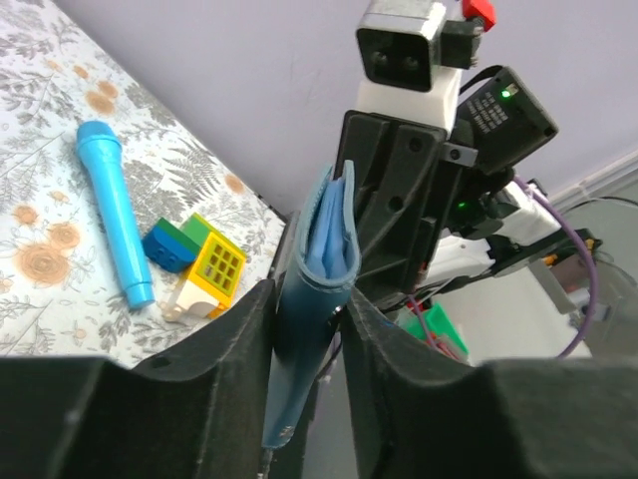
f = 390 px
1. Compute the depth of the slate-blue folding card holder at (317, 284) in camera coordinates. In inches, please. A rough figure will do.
Around 4 inches.
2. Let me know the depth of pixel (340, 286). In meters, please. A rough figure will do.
Around 0.11 meters.
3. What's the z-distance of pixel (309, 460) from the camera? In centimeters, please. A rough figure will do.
Around 50 centimeters.
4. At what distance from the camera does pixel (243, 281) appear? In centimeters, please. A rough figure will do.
Around 58 centimeters.
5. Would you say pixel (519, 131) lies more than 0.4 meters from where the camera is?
No.
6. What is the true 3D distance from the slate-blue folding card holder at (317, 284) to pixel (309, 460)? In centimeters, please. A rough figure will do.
Around 47 centimeters.
